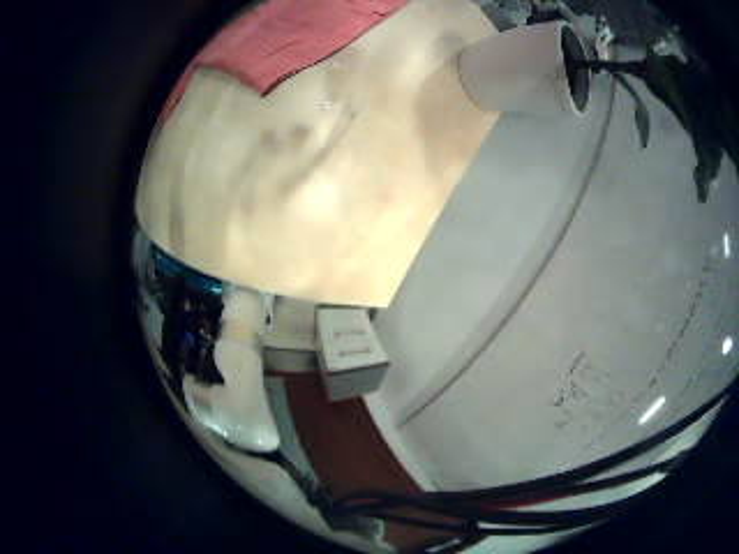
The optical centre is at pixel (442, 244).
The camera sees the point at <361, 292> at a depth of 37.0 cm.
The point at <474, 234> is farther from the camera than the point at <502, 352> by 22.6 cm.
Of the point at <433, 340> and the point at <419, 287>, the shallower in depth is the point at <433, 340>.
